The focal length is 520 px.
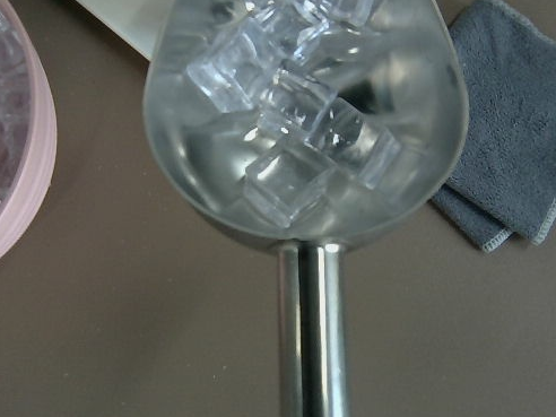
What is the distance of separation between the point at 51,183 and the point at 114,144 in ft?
0.156

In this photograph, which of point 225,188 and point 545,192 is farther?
point 545,192

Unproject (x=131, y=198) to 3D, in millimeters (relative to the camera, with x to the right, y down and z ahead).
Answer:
(-94, -7, 333)

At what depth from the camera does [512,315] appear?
0.319 meters

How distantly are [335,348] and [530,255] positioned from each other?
0.866ft

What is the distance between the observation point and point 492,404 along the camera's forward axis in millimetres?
310

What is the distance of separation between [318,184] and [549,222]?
241 mm

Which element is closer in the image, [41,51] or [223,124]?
[223,124]

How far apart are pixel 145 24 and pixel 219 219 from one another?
26.7 centimetres

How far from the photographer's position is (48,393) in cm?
31.1

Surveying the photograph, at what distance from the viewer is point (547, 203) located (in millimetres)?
322

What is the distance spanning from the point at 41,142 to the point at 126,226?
0.291ft

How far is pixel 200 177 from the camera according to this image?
0.139 meters

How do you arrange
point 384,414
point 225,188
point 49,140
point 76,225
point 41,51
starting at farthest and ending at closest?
point 41,51
point 76,225
point 384,414
point 49,140
point 225,188

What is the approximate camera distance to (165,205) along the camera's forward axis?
0.332 m

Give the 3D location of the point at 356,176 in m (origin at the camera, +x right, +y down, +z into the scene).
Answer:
(0.021, -0.009, 0.141)

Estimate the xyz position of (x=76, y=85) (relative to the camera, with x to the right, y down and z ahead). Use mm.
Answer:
(-135, -82, 346)

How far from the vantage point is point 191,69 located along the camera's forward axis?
0.153 metres

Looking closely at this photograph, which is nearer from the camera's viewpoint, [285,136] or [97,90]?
[285,136]

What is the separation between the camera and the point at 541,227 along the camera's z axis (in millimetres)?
318

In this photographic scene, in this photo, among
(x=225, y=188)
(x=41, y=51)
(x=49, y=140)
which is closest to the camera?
(x=225, y=188)

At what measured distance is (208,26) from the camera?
16.1 centimetres
